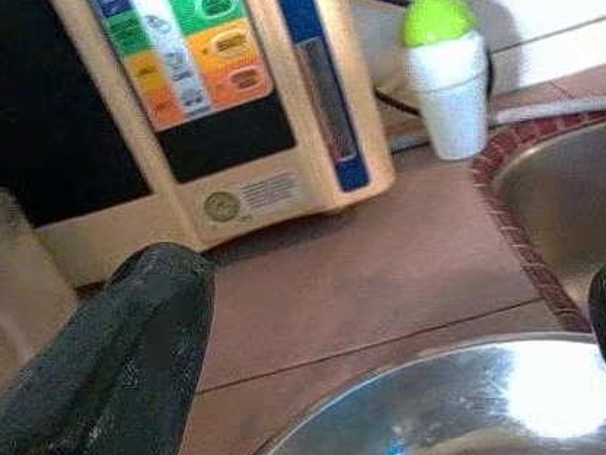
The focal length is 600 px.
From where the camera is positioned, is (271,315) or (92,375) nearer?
(92,375)

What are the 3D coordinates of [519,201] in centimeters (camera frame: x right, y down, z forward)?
(15.2, -1.8, 39.9)

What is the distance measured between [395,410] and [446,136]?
0.232m

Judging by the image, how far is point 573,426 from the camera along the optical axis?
0.606 ft

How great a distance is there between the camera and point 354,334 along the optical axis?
0.276 meters

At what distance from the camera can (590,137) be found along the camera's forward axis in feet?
1.299

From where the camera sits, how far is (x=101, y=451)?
0.208 feet

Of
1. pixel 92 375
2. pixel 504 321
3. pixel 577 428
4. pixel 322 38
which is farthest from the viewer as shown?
pixel 322 38

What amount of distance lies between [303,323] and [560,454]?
144 millimetres

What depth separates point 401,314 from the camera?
277mm

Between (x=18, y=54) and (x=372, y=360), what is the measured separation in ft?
0.736

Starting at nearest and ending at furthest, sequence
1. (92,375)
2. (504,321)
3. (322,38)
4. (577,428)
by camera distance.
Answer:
1. (92,375)
2. (577,428)
3. (504,321)
4. (322,38)

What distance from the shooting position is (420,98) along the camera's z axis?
15.01 inches

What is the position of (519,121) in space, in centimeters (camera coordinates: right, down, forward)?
(15.6, -7.6, 41.2)

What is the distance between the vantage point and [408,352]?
0.834 feet

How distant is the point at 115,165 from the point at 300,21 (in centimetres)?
12.4

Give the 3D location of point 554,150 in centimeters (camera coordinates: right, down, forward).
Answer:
(17.7, -5.4, 39.8)

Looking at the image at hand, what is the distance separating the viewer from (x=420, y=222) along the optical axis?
1.121 ft

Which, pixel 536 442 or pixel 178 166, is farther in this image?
pixel 178 166

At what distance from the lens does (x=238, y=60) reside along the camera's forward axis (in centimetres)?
30.1

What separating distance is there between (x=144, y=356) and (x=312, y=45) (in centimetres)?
25.3

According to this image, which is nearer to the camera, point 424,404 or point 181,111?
point 424,404

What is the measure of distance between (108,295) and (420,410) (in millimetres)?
149
